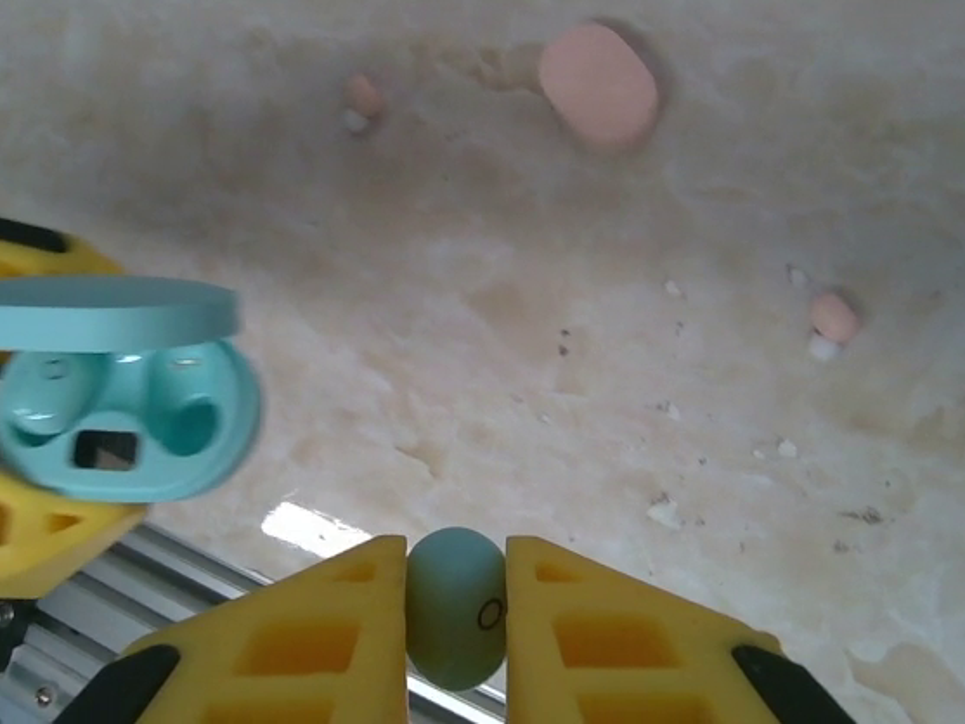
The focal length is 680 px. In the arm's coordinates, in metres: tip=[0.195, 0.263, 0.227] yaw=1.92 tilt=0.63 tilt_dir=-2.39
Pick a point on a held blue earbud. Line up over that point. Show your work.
Held blue earbud: pixel (454, 631)
Going straight down, the gripper lands at: (458, 573)
Error right in the picture: about 0.002 m
Error up in the picture: about -0.005 m
Picture right, in the arm's axes = (cos(yaw), sin(yaw)) = (cos(1.92), sin(1.92)) = (-0.342, 0.940)
Picture up, in the arm's axes = (-sin(yaw), cos(yaw)) = (-0.940, -0.342)
Move = error right * picture right + error up * picture up = 0.002 * (-0.342, 0.940) + (-0.005) * (-0.940, -0.342) = (0.004, 0.004) m
New position = tip + move = (0.195, 0.263) + (0.004, 0.004) = (0.199, 0.267) m
Length of the move = sqrt(0.004^2 + 0.004^2) = 0.006 m
Lined up before moving (within 0.02 m)? 0.006 < 0.02, so yes
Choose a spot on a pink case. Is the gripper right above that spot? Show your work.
Pink case: pixel (600, 82)
Going straight down, the gripper lands at: (458, 573)
Error right in the picture: about 0.012 m
Error up in the picture: about 0.159 m
Picture right, in the arm's axes = (cos(yaw), sin(yaw)) = (cos(1.92), sin(1.92)) = (-0.342, 0.940)
Picture up, in the arm's axes = (-sin(yaw), cos(yaw)) = (-0.940, -0.342)
Move = error right * picture right + error up * picture up = 0.012 * (-0.342, 0.940) + 0.159 * (-0.940, -0.342) = (-0.154, -0.043) m
New position = tip + move = (0.195, 0.263) + (-0.154, -0.043) = (0.041, 0.220) m
Length of the move = sqrt((-0.154)^2 + (-0.043)^2) = 0.160 m
Lined up (within 0.02 m)? 0.160 >= 0.02, so no
